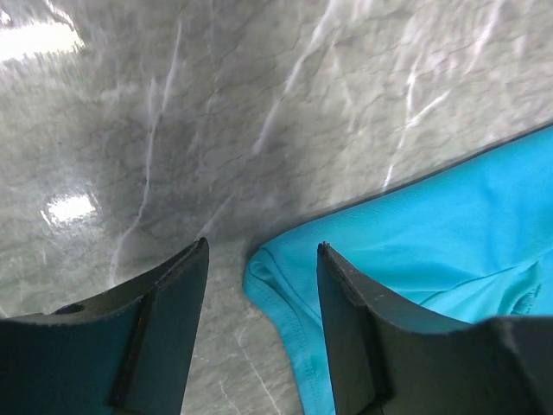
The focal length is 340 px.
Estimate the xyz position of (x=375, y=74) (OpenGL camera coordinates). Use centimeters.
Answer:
(4.7, 6.3, -15.6)

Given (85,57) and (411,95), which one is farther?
(411,95)

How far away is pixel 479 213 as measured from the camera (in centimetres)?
21.7

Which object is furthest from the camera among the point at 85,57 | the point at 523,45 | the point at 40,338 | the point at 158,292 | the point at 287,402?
the point at 287,402

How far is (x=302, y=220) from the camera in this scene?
17.6 cm

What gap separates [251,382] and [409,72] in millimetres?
202

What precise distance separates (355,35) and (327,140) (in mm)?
46

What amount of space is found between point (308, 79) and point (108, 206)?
0.325 feet

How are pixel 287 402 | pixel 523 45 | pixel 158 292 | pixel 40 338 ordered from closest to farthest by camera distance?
pixel 40 338 → pixel 158 292 → pixel 523 45 → pixel 287 402

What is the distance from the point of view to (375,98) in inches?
6.37

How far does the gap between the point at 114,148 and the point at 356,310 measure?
10.6 cm

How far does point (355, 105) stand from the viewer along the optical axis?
6.28 inches

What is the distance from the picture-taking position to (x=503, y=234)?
0.775 feet

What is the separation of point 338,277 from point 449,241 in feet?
0.495

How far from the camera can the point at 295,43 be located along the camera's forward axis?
0.450 feet

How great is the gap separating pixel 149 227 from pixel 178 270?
49 mm

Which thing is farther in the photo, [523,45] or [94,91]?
[523,45]

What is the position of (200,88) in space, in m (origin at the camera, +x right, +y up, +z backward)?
(-0.029, 0.047, -0.131)

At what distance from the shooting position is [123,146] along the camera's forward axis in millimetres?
130

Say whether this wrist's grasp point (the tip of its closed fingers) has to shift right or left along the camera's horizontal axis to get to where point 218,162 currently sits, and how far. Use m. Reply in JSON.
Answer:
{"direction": "left", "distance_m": 0.019}

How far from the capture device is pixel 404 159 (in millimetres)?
184

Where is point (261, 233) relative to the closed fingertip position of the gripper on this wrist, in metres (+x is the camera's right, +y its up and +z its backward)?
(-0.001, 0.006, -0.021)

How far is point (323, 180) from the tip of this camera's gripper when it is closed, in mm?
49

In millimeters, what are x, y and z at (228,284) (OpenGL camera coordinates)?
(-24, -39, -176)

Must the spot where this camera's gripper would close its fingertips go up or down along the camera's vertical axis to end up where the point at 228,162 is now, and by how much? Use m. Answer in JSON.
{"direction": "up", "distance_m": 0.038}

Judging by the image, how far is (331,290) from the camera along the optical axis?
11.3cm
